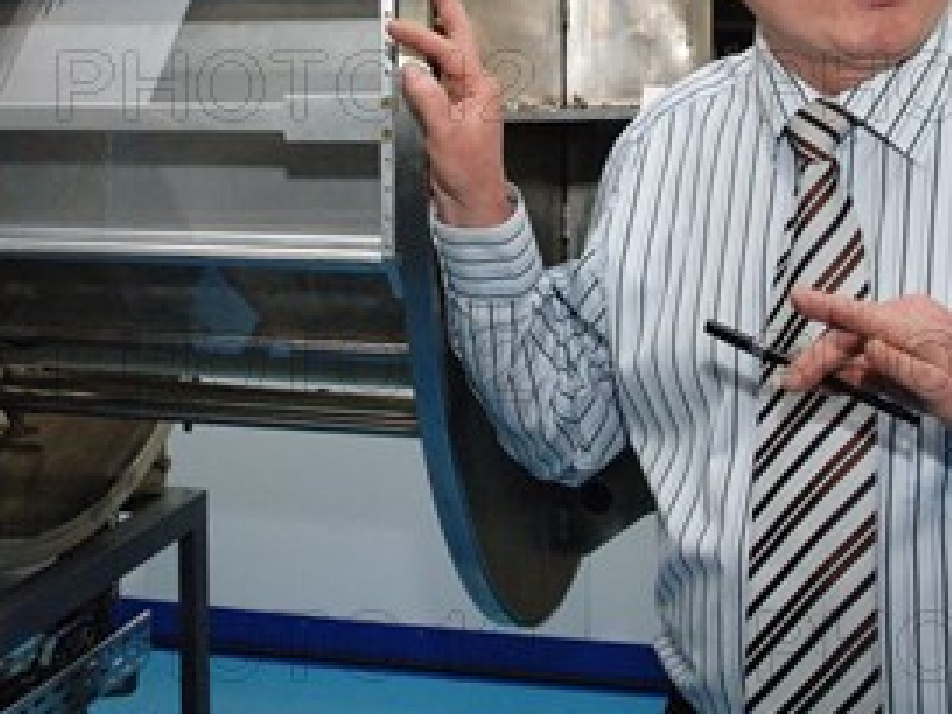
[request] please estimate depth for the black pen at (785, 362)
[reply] 1.15 meters
